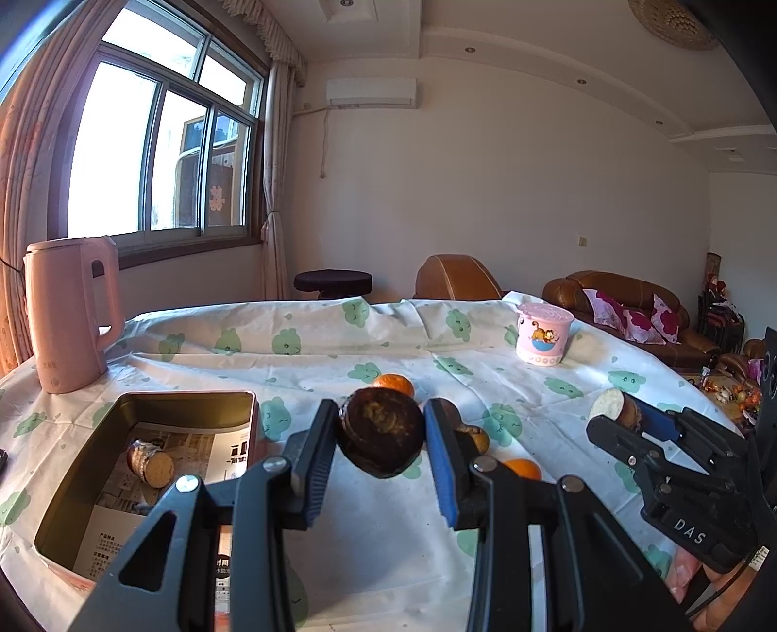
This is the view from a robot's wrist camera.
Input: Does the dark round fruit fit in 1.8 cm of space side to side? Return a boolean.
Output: False
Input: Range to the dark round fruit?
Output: Roughly 10.1 cm
